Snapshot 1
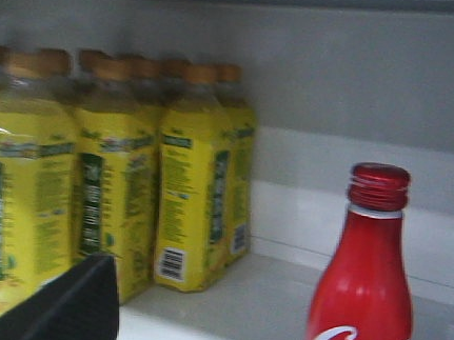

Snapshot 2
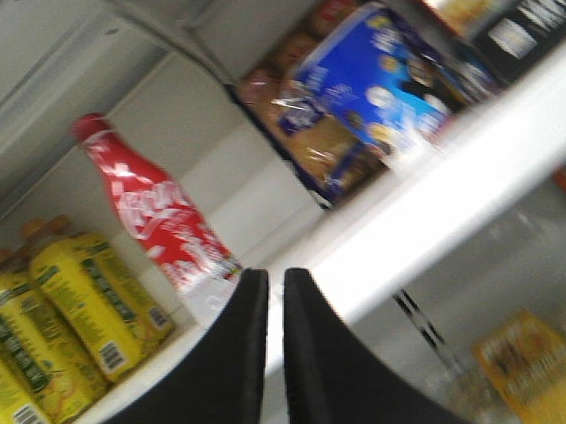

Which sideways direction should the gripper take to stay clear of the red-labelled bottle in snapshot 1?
left

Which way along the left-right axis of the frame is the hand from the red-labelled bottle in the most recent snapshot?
right

